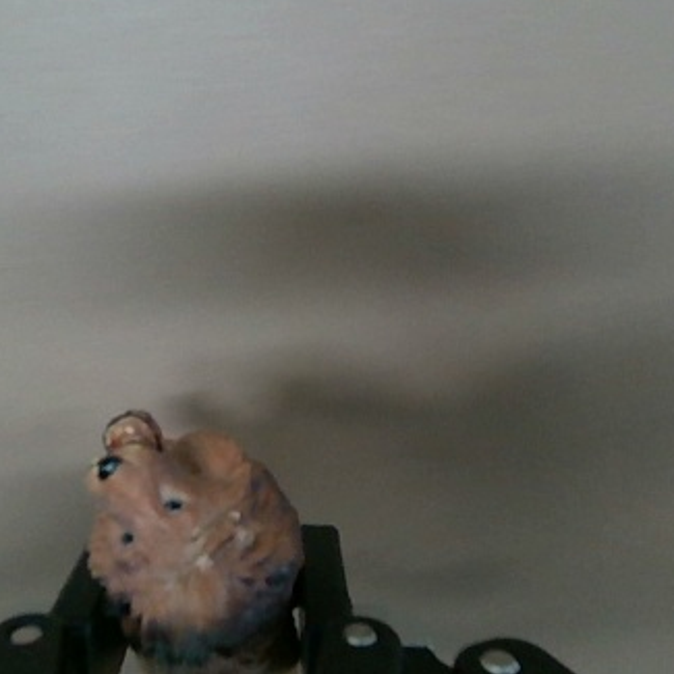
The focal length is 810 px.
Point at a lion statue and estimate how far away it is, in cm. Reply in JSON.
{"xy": [191, 540], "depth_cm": 11.9}
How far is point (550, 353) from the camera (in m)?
0.203
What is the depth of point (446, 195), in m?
0.196
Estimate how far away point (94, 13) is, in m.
0.187
